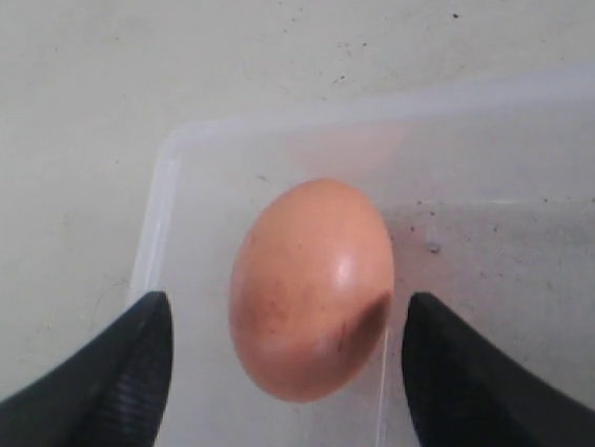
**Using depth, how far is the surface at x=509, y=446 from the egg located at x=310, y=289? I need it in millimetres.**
57

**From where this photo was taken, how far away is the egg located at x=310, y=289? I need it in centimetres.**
12.1

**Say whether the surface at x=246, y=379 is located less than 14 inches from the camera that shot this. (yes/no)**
Yes

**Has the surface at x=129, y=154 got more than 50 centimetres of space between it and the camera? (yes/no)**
No

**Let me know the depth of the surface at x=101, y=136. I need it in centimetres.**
27.3

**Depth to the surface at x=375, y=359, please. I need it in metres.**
0.158

